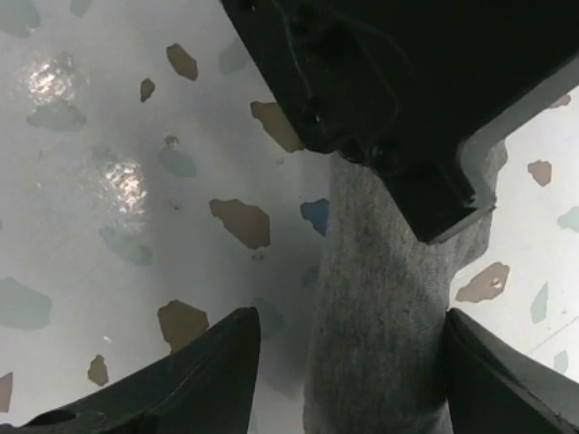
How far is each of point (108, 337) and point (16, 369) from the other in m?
0.028

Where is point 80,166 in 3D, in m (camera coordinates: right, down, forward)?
(-0.057, -0.013, 0.155)

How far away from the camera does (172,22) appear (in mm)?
150

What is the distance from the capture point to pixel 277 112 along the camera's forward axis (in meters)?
0.157

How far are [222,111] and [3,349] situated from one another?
9.5 centimetres

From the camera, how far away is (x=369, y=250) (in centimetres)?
12.6

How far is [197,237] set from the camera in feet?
0.531

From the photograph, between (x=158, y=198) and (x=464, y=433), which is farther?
(x=158, y=198)

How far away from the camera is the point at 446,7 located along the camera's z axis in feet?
0.182

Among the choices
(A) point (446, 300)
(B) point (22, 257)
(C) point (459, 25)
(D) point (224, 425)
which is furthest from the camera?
(B) point (22, 257)

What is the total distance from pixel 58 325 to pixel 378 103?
13.4 centimetres

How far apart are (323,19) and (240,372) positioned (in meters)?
0.086

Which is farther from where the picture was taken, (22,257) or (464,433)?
(22,257)

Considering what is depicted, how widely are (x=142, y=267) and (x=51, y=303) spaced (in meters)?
0.028

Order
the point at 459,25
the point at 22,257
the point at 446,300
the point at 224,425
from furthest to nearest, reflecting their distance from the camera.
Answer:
the point at 22,257 > the point at 446,300 > the point at 224,425 > the point at 459,25

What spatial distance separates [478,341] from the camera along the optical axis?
0.363 ft

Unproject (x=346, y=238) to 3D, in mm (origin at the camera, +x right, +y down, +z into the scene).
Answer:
(14, 5, 128)

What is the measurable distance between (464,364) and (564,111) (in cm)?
9.9

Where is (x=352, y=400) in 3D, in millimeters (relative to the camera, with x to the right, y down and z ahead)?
(16, 47, 132)

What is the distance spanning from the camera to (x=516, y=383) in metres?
0.085

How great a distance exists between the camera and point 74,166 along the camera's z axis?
15.5 cm

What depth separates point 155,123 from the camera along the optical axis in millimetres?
154

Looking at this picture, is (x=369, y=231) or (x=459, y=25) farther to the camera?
(x=369, y=231)
